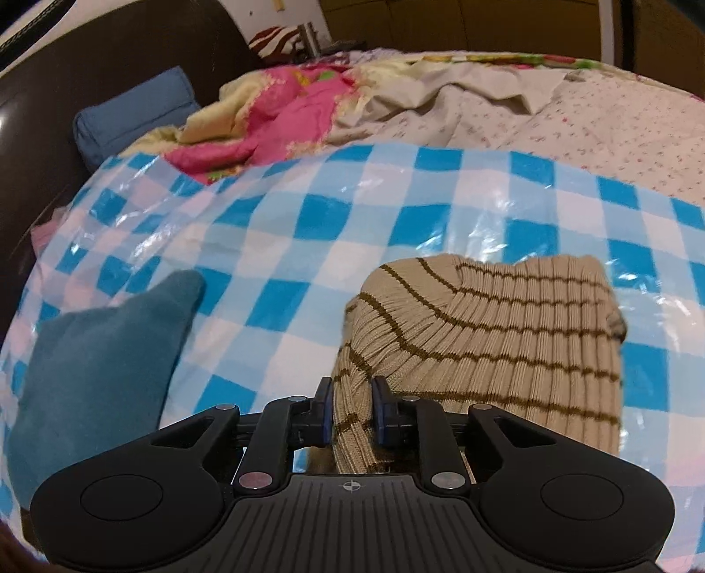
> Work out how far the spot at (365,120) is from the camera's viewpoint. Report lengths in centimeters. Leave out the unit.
52.1
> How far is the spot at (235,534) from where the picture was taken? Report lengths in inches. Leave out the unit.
1.7
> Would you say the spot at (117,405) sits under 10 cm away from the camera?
no
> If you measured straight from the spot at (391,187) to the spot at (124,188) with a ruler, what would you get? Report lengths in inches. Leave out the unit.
17.7
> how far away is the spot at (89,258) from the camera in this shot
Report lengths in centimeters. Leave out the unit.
38.5
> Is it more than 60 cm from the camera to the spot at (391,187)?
no
